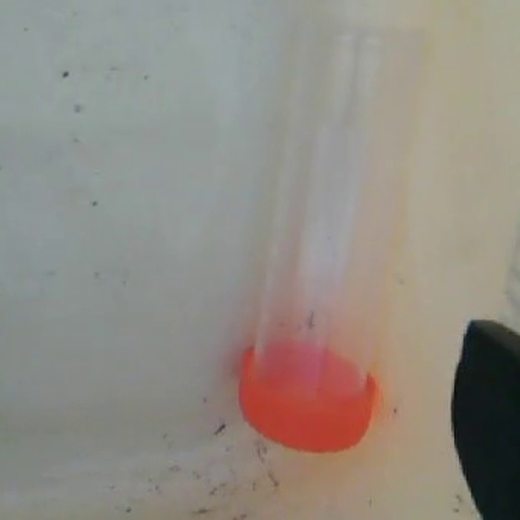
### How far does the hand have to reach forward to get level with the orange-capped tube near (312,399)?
Along the gripper's pointing direction, the orange-capped tube near (312,399) lies ahead of the fingertips by 58 mm.

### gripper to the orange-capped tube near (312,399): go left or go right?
Relative to the end effector, the orange-capped tube near (312,399) falls on the right.

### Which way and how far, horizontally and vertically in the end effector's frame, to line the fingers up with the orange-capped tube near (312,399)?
The in-plane displacement from the gripper axis to the orange-capped tube near (312,399) amounts to 33 mm right and 47 mm down.

